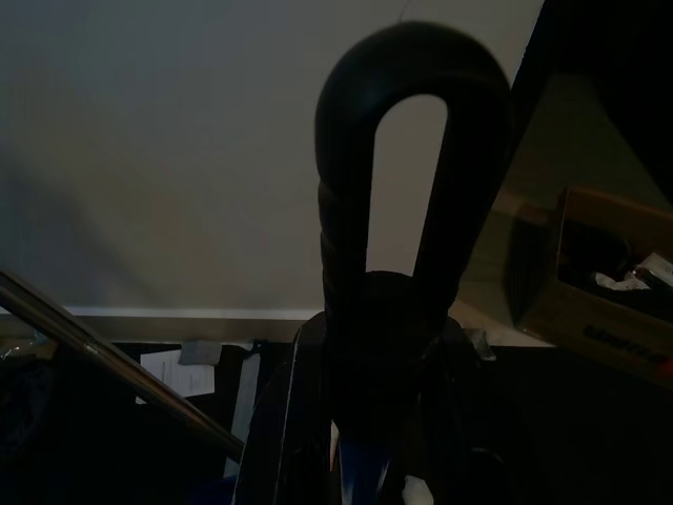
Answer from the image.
> Is point (148, 166) nearer than 92 cm to the camera or not? Yes or no?
yes
> Is point (251, 335) nearer than 130 cm to the camera or not? Yes or no?
yes
> Is point (476, 334) nearer than 100 cm to the camera or not? Yes or no?
yes
> Is point (237, 319) nearer than 40 cm to the camera or not? Yes or no?
no
